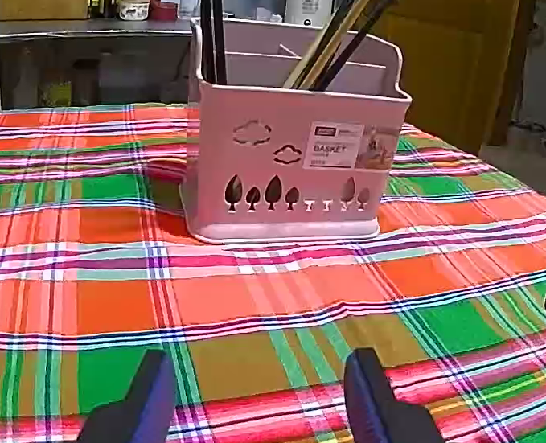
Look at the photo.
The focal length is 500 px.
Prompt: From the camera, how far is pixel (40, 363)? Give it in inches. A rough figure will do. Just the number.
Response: 8

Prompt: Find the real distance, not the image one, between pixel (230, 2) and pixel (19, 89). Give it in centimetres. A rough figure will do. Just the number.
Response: 75

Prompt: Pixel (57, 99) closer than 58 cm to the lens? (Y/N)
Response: N

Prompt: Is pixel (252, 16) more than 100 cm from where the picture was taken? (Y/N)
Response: Y

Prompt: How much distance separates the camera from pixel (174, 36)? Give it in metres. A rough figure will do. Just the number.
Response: 1.22

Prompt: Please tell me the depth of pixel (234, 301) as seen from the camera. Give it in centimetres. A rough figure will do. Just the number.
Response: 28

